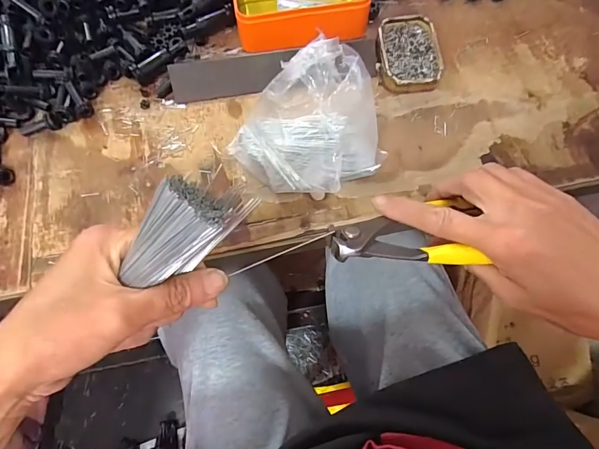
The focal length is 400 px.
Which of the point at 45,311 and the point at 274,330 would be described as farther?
the point at 274,330

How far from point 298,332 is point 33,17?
0.856 meters

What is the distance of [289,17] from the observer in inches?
16.33

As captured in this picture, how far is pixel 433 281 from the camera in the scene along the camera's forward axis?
43.5 centimetres

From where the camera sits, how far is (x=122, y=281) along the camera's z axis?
0.706ft

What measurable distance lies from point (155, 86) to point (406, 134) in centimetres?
27.5

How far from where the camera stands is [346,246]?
0.793 ft

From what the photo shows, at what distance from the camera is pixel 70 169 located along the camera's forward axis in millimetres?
401

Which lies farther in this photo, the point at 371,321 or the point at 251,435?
the point at 371,321

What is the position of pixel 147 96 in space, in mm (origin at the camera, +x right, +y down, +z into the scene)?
(-164, -139, 427)

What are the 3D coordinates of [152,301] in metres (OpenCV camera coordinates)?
(-0.079, 0.041, 0.213)

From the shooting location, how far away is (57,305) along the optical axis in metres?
0.200

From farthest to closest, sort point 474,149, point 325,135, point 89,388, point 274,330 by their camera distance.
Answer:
point 89,388, point 274,330, point 474,149, point 325,135

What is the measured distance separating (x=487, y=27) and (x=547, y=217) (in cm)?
30.8

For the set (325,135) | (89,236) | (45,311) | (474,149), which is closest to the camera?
(45,311)

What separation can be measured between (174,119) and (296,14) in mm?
169

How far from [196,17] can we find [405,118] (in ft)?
0.824

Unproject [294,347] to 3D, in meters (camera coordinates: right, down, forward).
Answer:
(-0.013, 0.321, 1.037)

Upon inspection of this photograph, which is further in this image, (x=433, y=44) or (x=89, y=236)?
(x=433, y=44)

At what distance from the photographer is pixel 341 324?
49.8cm

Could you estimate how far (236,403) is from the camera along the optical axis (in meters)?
0.408

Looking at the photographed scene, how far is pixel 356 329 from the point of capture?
0.481m

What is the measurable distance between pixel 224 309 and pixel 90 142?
0.733 ft
